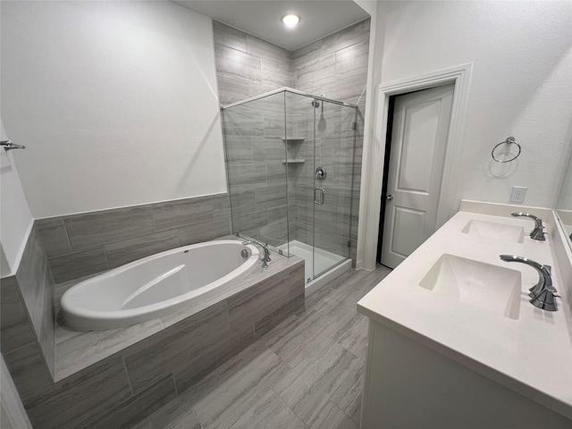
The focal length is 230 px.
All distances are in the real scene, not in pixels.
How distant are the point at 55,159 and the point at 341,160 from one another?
2433mm

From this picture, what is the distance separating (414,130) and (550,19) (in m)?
0.99

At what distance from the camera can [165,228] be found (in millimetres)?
2062

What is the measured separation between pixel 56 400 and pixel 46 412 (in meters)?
0.05

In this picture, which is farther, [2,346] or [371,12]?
[371,12]

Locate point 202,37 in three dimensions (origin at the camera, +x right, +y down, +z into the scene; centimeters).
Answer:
(-74, -157, 205)

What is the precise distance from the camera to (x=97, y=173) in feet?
5.56

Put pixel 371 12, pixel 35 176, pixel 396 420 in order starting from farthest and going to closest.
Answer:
pixel 371 12 > pixel 35 176 > pixel 396 420

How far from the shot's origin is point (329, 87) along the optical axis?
2535 mm

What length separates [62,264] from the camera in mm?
1637

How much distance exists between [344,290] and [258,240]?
1021 millimetres

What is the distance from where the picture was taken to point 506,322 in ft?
2.26

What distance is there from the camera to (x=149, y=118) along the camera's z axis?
1.86m

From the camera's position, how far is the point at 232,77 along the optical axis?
7.59 ft

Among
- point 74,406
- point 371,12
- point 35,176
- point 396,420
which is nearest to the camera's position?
point 396,420

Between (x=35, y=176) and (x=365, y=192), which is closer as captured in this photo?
(x=35, y=176)

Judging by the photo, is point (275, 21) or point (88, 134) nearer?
point (88, 134)

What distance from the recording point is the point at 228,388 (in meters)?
1.41

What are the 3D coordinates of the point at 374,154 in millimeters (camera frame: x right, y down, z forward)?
(913, -625, 2385)

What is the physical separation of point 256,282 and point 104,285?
1099 mm

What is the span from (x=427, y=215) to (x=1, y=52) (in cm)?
329

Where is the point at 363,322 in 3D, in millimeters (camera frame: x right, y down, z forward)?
(645, 898, 1919)

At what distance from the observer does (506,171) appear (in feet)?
5.57
